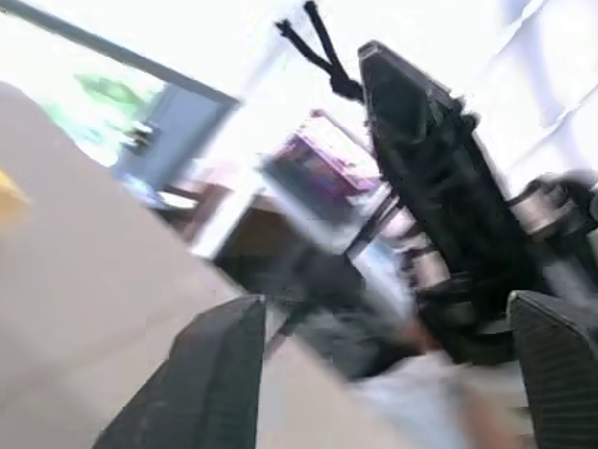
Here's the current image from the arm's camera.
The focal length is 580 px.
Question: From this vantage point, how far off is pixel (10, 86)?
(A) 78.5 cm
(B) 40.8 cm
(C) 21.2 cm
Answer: A

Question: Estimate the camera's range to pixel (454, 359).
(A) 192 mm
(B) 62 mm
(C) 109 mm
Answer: A

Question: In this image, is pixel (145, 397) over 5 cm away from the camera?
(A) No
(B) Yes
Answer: B

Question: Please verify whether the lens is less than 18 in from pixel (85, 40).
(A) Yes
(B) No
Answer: B

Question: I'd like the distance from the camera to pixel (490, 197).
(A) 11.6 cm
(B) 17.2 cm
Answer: B

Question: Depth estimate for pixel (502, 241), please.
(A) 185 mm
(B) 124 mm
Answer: A

